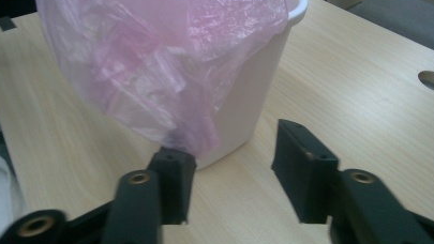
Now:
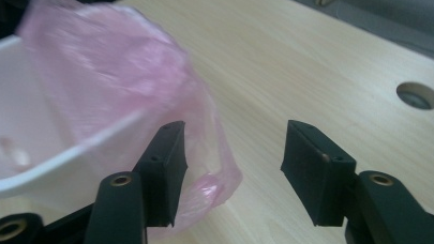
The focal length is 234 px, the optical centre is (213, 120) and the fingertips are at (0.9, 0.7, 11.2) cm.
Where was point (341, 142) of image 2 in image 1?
[374, 112]
